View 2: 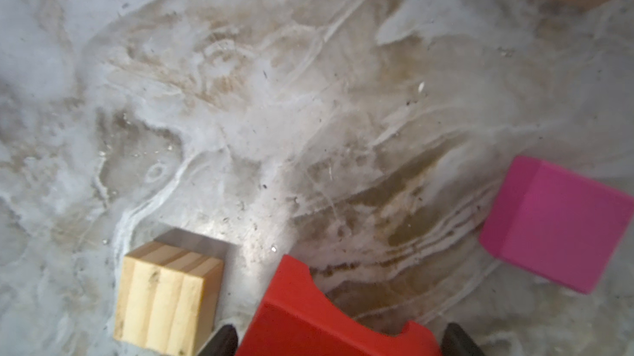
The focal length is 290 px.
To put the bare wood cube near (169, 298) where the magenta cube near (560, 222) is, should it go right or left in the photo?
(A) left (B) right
B

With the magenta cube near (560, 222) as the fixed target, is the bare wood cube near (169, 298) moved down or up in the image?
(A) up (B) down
A

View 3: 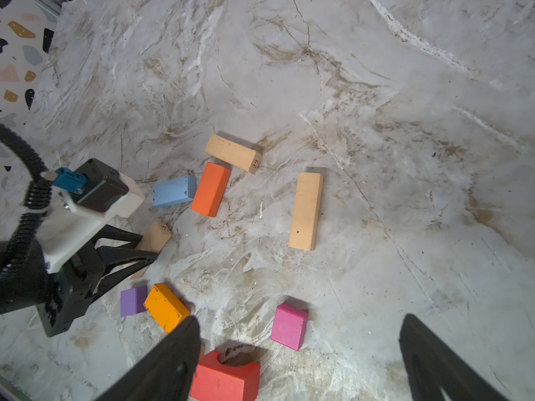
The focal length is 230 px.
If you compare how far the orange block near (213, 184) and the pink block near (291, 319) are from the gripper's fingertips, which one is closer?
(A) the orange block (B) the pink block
B

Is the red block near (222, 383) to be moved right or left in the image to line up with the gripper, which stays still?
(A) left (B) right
B

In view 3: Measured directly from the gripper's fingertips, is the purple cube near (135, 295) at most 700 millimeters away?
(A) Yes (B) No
A

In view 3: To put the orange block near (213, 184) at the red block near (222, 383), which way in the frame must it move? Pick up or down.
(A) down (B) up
A

